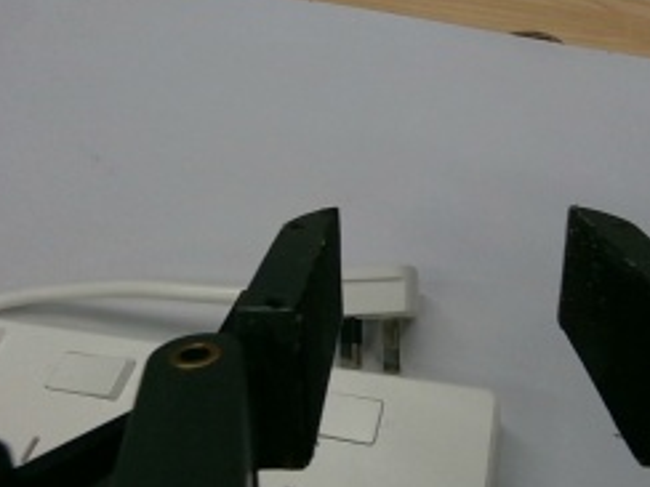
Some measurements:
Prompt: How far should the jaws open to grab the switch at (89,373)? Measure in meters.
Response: 0.014 meters

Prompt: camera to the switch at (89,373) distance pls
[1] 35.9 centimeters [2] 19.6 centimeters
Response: 2

